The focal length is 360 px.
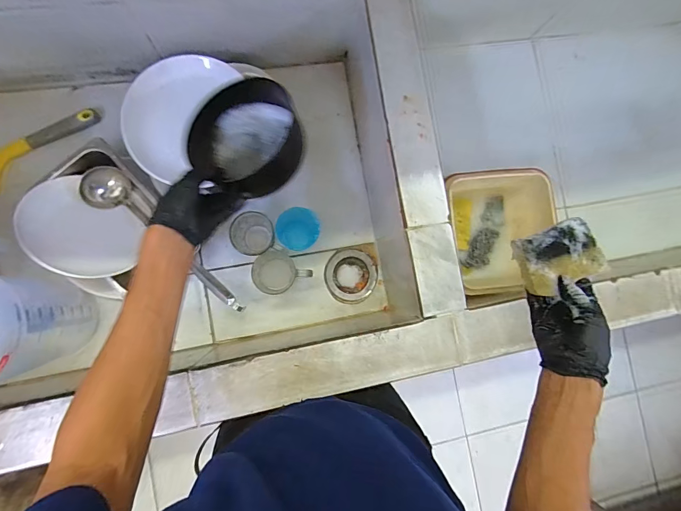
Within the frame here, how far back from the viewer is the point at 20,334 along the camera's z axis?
475mm

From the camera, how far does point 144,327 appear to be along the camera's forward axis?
0.376m

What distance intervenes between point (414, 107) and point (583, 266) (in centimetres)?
34.2

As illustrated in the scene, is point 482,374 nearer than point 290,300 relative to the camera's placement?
No

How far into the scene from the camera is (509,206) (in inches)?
29.33

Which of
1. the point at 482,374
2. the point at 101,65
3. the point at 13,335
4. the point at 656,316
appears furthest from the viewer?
the point at 482,374

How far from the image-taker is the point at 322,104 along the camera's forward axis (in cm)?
81.8

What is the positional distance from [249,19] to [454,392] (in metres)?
1.563

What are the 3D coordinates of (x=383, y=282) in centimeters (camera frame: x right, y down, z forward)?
(9.2, 5.9, 78.0)

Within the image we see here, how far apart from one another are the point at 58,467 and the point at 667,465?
232.6 centimetres

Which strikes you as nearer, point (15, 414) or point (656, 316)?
point (15, 414)

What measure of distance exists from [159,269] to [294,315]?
0.383 m

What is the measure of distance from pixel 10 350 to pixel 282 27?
2.263 ft

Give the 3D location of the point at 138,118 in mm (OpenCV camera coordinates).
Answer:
(-350, -238, 629)

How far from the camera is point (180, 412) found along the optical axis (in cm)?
50.8

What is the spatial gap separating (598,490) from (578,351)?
192.4 centimetres

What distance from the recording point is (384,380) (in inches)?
21.72

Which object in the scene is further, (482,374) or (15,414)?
(482,374)

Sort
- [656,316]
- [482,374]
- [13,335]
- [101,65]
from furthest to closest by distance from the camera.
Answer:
[482,374] > [101,65] > [656,316] > [13,335]

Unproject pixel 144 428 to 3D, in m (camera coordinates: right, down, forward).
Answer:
(-0.195, 0.172, 0.359)

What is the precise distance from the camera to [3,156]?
690 millimetres

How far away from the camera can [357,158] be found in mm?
776

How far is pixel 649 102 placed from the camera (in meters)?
1.219
